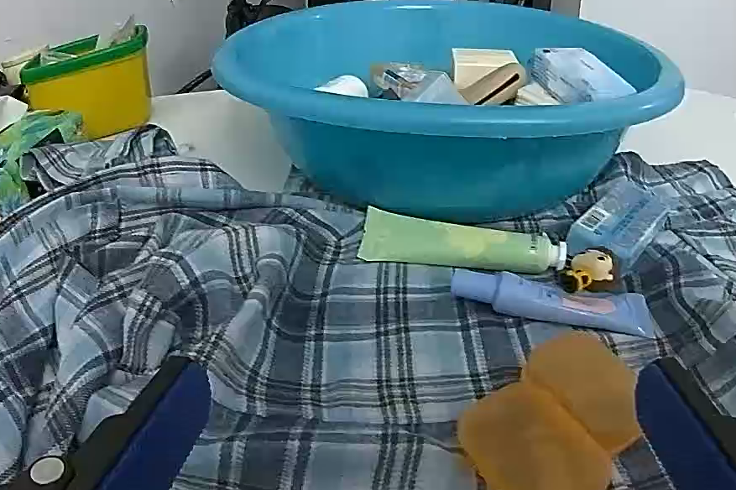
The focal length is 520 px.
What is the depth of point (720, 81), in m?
1.697
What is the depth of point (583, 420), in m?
0.192
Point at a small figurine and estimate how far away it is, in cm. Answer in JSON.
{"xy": [589, 268], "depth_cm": 27.5}
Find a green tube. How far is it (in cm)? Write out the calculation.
Position in the image: (393, 237)
Opposite edges: (364, 233), (563, 265)
Size in the image = sqrt((563 - 364)^2 + (265 - 233)^2) = 202 px
True size: about 11.8 cm
Distance from the camera = focal length * true size / size in the image = 520 * 11.8 / 202 = 30.4 cm
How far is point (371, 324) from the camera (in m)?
0.261
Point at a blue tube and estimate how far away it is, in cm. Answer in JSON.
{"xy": [622, 313], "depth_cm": 25.8}
